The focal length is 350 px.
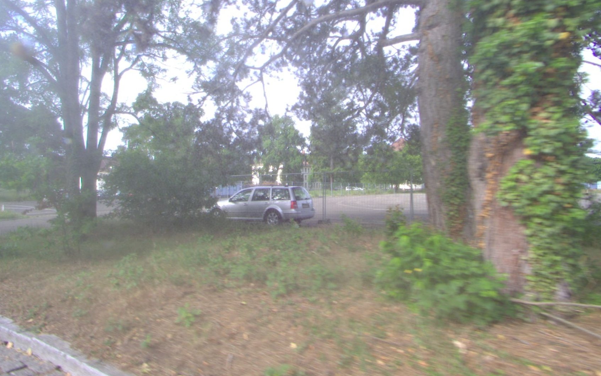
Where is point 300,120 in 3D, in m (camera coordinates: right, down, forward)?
(-0.02, -2.27, 12.33)

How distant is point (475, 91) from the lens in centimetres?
354

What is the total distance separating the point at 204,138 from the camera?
9.19m

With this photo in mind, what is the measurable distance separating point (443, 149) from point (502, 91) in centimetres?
234

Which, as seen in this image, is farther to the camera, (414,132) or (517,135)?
(414,132)

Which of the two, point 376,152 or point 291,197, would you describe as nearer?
point 291,197

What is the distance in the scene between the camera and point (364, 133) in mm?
12747

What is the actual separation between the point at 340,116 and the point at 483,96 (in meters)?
9.78

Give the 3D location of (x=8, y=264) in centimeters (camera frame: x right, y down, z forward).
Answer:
(-499, 125, 573)

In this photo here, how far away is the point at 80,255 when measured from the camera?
6574mm

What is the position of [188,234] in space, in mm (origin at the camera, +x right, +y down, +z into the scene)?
(-3065, 1225, 9430)

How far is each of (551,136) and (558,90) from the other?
0.37 meters

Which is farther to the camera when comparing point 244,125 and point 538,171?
point 244,125

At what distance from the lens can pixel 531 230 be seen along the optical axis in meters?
2.96

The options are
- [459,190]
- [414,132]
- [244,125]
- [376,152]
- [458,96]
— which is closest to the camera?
[459,190]

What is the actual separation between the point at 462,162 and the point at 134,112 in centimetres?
1000

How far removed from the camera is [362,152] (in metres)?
12.6

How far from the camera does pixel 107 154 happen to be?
8.26 meters

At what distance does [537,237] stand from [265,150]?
9269mm

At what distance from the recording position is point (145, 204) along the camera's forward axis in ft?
32.4

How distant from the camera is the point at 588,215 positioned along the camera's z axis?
114 inches

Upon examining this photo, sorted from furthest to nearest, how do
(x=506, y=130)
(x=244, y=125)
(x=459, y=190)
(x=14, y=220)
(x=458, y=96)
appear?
(x=14, y=220)
(x=244, y=125)
(x=458, y=96)
(x=459, y=190)
(x=506, y=130)

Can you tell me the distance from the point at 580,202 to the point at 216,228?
28.7 feet
